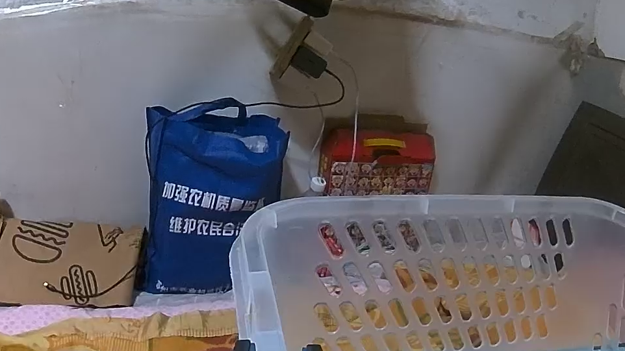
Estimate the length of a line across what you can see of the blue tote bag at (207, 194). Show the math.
True size ≈ 23.2 cm
Endpoints: (150, 194), (278, 195)
Size in pixels = √((278 - 150)² + (195 - 194)²) = 128 px
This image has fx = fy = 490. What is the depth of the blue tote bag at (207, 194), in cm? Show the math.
Depth = focal length × true size / size in pixels = 490 × 23.2 / 128 = 88.8 cm
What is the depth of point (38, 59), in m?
0.76
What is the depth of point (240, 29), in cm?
83.6
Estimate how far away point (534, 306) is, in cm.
29.2
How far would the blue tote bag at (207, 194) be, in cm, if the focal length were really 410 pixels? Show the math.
Depth = focal length × true size / size in pixels = 410 × 23.2 / 128 = 74.3 cm
